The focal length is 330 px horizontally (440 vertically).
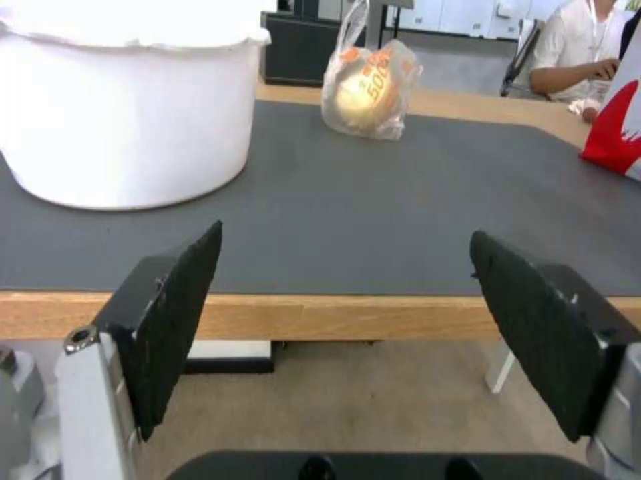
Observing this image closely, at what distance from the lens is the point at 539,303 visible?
0.308 ft

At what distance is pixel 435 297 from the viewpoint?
0.229 m

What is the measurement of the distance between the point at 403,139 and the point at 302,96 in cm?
22.5

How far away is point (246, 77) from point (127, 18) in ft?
0.627

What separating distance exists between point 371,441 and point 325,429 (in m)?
0.145

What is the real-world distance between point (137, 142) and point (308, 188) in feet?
0.486

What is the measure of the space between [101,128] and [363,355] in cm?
114.5

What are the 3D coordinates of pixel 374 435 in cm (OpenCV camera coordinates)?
(17.4, 46.1, 102.3)

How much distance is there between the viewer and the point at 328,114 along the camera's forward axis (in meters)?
0.433

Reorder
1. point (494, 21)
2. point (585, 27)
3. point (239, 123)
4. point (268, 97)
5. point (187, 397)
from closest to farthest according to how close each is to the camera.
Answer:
point (239, 123), point (268, 97), point (187, 397), point (585, 27), point (494, 21)

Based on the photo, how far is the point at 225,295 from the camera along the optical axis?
8.14 inches

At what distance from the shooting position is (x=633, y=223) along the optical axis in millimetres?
345

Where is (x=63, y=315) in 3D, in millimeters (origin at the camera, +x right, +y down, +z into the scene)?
(-156, 34, 198)

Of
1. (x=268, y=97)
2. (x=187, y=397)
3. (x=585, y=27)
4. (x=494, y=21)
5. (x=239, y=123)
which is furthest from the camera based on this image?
(x=494, y=21)

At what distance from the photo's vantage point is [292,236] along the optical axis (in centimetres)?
26.0

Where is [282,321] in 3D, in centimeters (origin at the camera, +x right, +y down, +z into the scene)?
(-2.4, 3.9, 21.5)

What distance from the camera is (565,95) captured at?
1.670 metres

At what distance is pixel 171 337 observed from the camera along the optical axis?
92 mm

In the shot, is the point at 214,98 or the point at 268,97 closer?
the point at 214,98

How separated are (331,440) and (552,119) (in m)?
0.860

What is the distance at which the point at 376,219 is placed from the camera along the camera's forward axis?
291mm

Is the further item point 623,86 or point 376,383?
point 376,383

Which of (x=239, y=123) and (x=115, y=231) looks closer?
(x=115, y=231)
